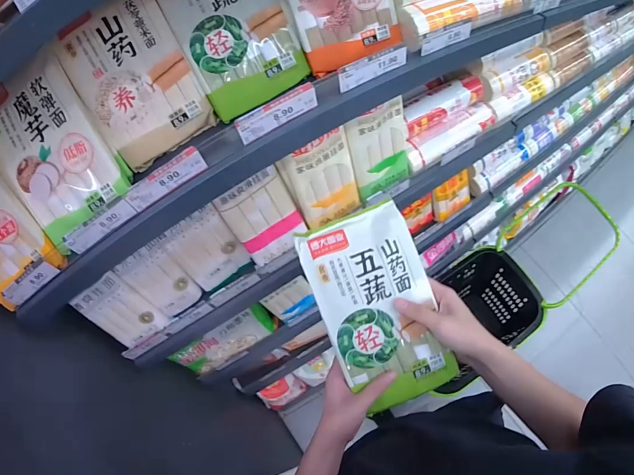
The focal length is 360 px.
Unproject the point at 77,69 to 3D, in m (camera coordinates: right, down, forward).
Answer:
(-0.288, -0.191, 0.323)

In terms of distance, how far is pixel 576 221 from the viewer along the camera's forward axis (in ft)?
4.756

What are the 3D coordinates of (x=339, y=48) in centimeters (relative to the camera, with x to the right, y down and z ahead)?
(2.6, -25.1, 43.4)

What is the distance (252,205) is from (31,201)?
35.2 centimetres

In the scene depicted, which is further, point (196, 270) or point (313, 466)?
point (196, 270)

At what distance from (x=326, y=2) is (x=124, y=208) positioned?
13.79 inches

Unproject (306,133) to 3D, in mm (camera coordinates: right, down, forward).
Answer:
(-14, -134, 455)

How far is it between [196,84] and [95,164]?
6.28 inches

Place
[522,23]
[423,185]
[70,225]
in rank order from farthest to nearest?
[423,185]
[522,23]
[70,225]

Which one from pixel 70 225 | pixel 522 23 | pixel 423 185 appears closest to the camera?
pixel 70 225

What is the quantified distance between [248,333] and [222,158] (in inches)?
22.25

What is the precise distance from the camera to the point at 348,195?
0.660 m

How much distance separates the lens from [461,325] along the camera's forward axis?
38.9 cm

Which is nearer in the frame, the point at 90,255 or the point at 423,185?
the point at 90,255

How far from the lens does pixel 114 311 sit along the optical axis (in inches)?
22.42

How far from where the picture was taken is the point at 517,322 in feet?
4.270

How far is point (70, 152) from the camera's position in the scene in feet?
1.143

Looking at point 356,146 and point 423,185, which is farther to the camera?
point 423,185

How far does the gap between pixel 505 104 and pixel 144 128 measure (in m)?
0.714

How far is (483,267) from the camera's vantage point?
4.206 ft

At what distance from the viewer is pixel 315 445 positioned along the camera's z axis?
40.1 cm

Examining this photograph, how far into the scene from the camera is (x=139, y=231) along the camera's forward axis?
423 mm

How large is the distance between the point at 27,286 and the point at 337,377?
0.432 metres
